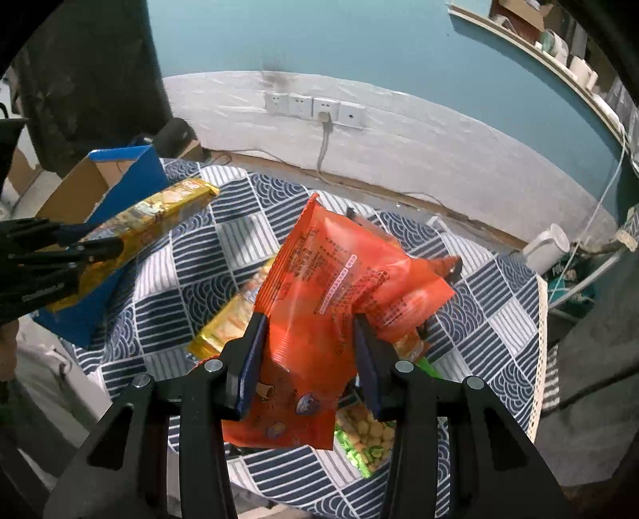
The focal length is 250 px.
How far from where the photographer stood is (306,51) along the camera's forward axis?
54.1 centimetres

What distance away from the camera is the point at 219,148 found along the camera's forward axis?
3.227 ft

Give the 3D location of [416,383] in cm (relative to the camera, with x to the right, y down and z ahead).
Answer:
(3.4, 4.0, 6.6)

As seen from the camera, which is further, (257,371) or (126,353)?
(126,353)

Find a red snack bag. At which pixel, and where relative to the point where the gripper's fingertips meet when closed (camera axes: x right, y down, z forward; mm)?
[332, 288], offset (11, -21, -2)

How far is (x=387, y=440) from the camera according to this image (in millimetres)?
178

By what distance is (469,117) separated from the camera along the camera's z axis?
1.730 feet

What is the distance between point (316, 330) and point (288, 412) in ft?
0.150

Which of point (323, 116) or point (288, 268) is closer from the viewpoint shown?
point (288, 268)

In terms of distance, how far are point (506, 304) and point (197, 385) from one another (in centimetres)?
41.0

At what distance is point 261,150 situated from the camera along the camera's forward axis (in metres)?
0.931

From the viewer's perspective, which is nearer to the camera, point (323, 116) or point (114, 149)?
point (114, 149)

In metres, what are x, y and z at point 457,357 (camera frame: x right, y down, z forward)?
(0.196, 0.131, 0.265)

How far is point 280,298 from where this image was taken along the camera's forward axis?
0.396 ft

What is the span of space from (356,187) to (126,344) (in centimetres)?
88.4

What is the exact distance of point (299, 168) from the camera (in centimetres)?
94.9

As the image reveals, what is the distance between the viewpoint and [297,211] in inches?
14.09
